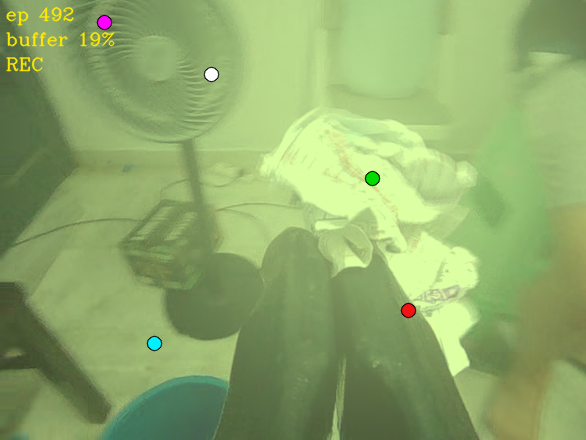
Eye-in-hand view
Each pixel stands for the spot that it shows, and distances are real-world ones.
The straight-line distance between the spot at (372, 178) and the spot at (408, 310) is 3.4 centimeters.
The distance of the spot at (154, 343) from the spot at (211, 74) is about 67.7 centimeters.
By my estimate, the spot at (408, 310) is 6.5 centimeters from the camera.
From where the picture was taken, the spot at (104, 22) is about 51.6 centimeters away.
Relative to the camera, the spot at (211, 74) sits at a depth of 57.4 centimeters.
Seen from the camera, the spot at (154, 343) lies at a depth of 93.0 centimeters.
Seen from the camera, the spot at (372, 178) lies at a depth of 8.7 centimeters.
